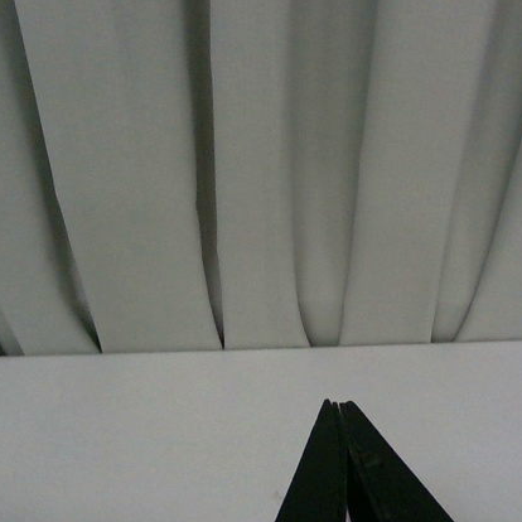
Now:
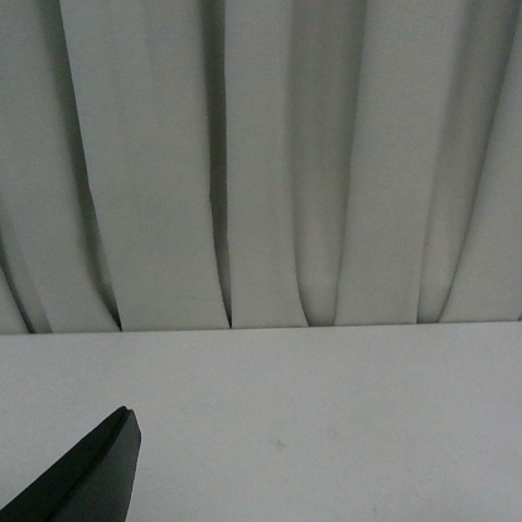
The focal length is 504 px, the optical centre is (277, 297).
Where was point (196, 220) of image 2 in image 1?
[180, 231]
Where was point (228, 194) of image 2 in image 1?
[218, 202]
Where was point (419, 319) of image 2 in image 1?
[434, 338]
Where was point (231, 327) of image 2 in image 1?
[223, 348]
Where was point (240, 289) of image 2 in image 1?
[233, 307]
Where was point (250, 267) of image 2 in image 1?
[244, 284]
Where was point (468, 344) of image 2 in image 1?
[490, 368]
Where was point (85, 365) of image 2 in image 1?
[57, 394]
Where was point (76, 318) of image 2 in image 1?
[48, 339]
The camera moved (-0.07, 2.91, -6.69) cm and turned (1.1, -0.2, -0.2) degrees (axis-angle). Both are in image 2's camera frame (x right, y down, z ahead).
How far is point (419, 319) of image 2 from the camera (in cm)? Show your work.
Same point in image 1: (434, 338)
Lens distortion: small
Without the rotation = (434, 338) rotated by (-1.1, 0.2, 0.2) degrees = (436, 348)
Disparity in y = 348 − 319 = 29 px
Pixels from centre = 348 − 297 = 51 px
Depth = (focal length × move down − pixels from centre × move ahead) / disparity = (504 × 2.91 − 51 × (-6.69)) / 29 = (1466.64 − (-341.19)) / 29 = 1807.83 / 29 = 62.3 cm
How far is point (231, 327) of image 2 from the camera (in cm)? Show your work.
Same point in image 1: (223, 348)
Lens distortion: small
Without the rotation = (223, 348) rotated by (-1.1, 0.2, 0.2) degrees = (224, 358)
Disparity in y = 358 − 327 = 31 px
Pixels from centre = 358 − 297 = 61 px
Depth = (focal length × move down − pixels from centre × move ahead) / disparity = (504 × 2.91 − 61 × (-6.69)) / 31 = (1466.64 − (-408.09)) / 31 = 1874.73 / 31 = 60.5 cm
